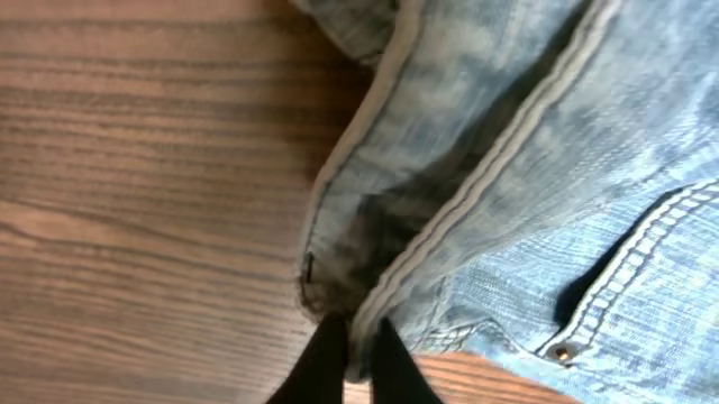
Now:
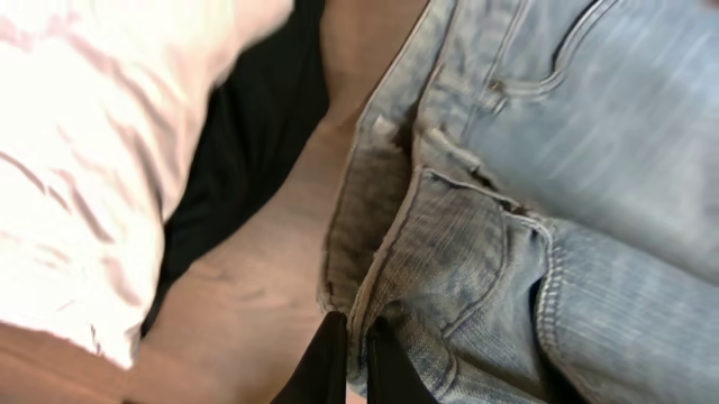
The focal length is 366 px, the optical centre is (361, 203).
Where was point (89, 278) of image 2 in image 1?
out of view
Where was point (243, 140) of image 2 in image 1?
out of view
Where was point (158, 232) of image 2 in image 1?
out of view
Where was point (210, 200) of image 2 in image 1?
out of view
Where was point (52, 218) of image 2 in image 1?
out of view
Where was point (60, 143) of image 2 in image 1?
out of view
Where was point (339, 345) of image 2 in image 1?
on the gripper
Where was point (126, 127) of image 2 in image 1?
out of view
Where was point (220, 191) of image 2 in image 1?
out of view
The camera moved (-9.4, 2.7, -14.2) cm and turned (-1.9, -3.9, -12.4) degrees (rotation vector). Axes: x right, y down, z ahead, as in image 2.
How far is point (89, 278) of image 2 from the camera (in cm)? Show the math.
Same point in image 1: out of view, so can't triangulate
Depth by eye ≈ 28.7 cm
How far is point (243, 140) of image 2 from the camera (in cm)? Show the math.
Same point in image 1: out of view, so can't triangulate
Depth by eye ≈ 26.0 cm
